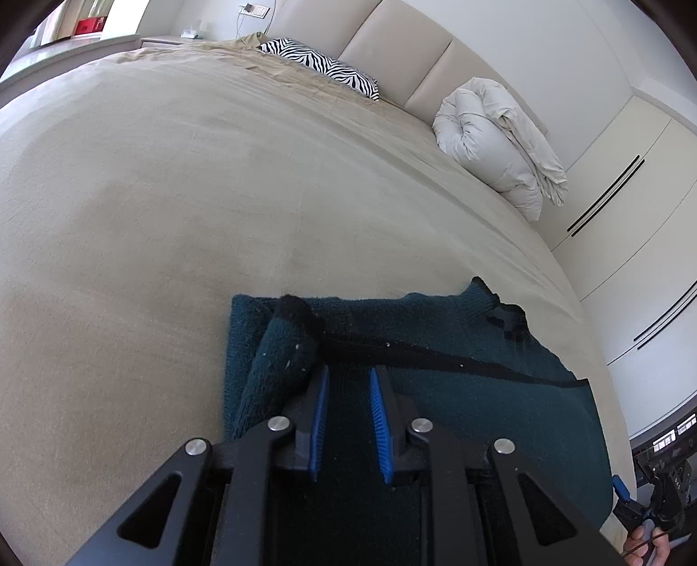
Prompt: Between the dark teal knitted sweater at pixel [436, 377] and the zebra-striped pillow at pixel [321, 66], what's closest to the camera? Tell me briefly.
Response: Looks like the dark teal knitted sweater.

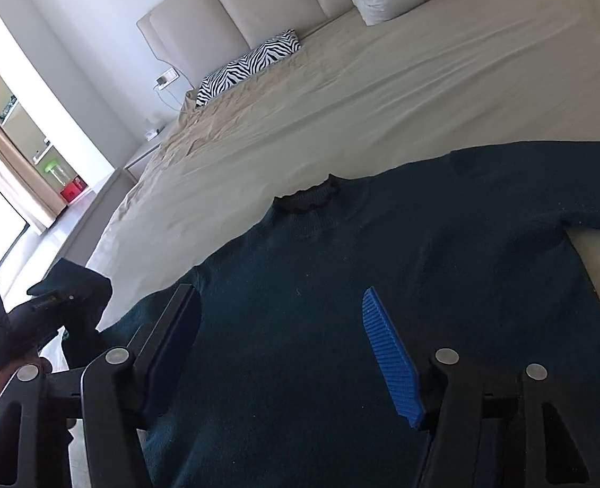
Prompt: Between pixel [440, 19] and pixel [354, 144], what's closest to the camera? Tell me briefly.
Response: Looks like pixel [354, 144].

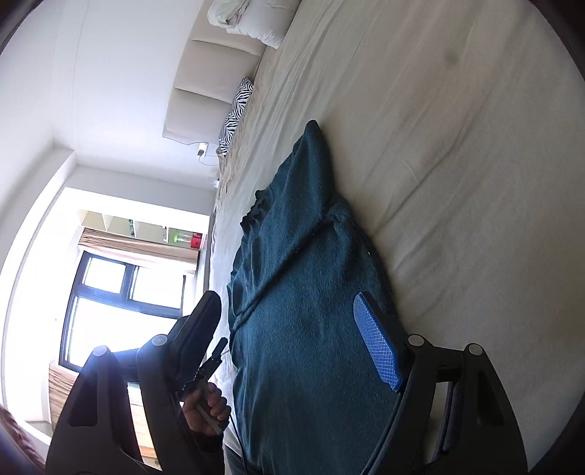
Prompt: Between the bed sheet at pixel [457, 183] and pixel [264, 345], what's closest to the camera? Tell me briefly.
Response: Looks like the bed sheet at pixel [457, 183].

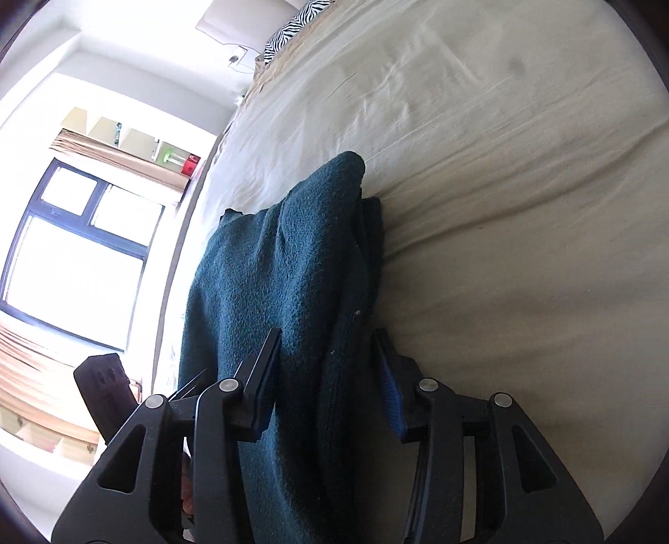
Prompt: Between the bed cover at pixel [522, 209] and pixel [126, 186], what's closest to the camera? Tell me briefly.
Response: Looks like the bed cover at pixel [522, 209].

